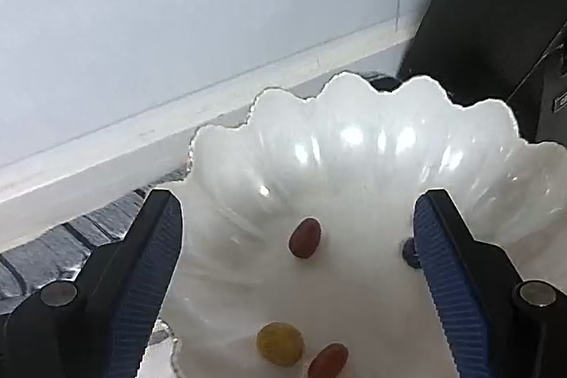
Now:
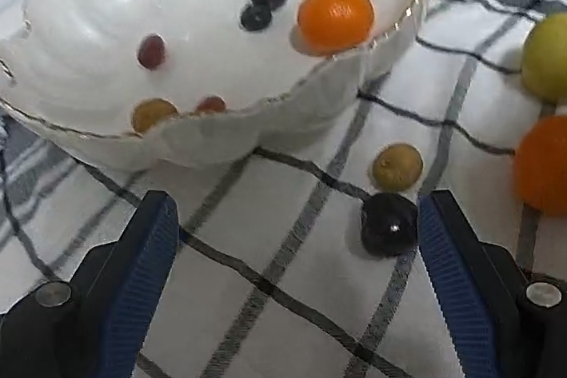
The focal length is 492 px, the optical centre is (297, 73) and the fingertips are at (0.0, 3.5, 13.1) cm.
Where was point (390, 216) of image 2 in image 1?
out of view
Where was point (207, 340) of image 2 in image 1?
out of view
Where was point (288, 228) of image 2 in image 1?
out of view
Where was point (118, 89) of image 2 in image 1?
[263, 262]
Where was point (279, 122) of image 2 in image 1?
out of view
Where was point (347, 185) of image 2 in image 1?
out of view
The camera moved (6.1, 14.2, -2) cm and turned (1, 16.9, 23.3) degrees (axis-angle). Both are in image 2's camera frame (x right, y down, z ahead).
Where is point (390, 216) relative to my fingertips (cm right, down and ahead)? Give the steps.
Match in image 1: out of view, so can't triangulate
Estimated depth ≈ 18.9 cm
Right of the camera ≈ 3.7 cm
Down from the camera ≈ 5.7 cm
Offset = (right, down, depth) - fingertips = (3.7, 5.7, 18.9) - (0.0, 3.5, 13.1) = (3.7, 2.2, 5.8) cm
Between the fingers? no
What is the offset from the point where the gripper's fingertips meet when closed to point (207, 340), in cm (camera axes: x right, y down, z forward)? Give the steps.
Match in image 1: out of view, so can't triangulate
Estimated depth ≈ 17.9 cm
Right of the camera ≈ -3.7 cm
Down from the camera ≈ 11.0 cm
Offset = (right, down, depth) - fingertips = (-3.7, 11.0, 17.9) - (0.0, 3.5, 13.1) = (-3.7, 7.5, 4.8) cm
Between the fingers? no
